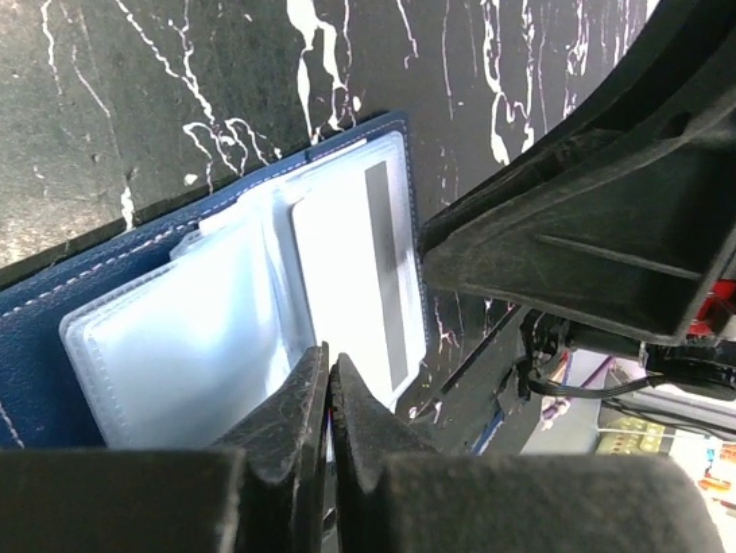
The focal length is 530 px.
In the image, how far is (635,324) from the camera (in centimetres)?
16.7

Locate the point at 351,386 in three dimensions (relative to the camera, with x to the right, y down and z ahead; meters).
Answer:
(-0.004, 0.024, 0.114)

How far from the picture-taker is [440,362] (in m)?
0.265

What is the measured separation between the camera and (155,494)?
0.031 m

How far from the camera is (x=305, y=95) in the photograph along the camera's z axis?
0.155m

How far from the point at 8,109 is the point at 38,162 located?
10mm

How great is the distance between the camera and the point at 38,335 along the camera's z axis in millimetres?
96

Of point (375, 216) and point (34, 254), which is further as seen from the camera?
point (375, 216)

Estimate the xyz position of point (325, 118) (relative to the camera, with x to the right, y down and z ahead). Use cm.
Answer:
(-1.3, -4.9, 16.4)

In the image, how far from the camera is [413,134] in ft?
0.687

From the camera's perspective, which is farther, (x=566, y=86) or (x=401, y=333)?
(x=566, y=86)

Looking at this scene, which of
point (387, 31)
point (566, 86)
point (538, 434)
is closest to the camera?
point (387, 31)

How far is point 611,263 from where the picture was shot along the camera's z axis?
167 millimetres

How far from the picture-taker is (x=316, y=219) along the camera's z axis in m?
0.150

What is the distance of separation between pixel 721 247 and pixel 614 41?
1.226ft

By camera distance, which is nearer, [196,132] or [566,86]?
[196,132]

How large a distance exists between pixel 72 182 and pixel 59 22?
30 mm

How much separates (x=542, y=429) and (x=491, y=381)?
6.16 inches

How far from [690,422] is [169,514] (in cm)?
81.0

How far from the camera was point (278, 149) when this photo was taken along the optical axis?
150mm

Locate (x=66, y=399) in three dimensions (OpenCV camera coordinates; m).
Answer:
(-0.061, 0.025, 0.103)

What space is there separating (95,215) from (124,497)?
3.59 inches

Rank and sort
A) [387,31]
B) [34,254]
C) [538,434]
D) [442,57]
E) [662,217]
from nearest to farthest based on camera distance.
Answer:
[34,254], [662,217], [387,31], [442,57], [538,434]
